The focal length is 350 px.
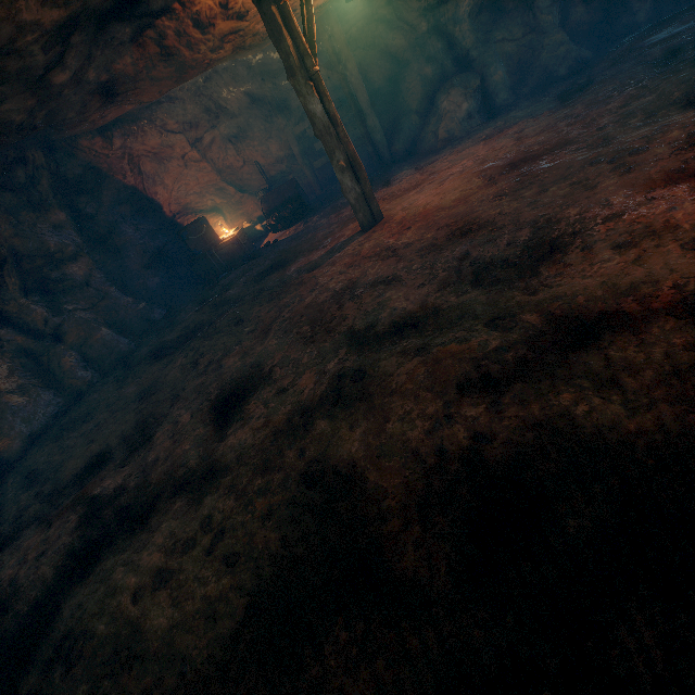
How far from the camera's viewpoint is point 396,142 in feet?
38.5

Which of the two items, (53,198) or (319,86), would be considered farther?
(53,198)

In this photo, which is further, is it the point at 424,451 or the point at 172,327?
the point at 172,327

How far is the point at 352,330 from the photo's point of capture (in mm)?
4566

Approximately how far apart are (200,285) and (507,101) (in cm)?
1127

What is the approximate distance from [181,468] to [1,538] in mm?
2900

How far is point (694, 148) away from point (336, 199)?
922cm

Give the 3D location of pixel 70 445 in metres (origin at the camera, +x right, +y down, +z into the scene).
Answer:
(-5.03, 1.78, 6.30)

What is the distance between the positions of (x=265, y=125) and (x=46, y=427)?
12.8 m

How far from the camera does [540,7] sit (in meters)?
9.65

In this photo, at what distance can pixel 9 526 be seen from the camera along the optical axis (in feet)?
15.4

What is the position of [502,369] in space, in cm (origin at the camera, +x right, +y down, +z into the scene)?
(126, 18, 282)

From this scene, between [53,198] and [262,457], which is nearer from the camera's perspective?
[262,457]

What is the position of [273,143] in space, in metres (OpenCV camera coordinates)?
(-3.00, -8.20, 13.99)

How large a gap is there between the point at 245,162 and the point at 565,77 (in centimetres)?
1129

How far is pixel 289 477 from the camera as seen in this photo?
3.08 meters

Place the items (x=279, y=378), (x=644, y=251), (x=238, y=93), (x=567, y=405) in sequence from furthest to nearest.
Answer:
(x=238, y=93), (x=279, y=378), (x=644, y=251), (x=567, y=405)

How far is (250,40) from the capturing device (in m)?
8.14

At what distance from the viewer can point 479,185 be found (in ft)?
20.4

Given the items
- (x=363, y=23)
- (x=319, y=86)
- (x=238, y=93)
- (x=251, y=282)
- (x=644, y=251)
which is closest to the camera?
(x=644, y=251)

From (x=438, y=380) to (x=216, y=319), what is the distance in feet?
18.8

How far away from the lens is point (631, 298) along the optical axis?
2.83 m

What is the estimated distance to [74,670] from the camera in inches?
98.9
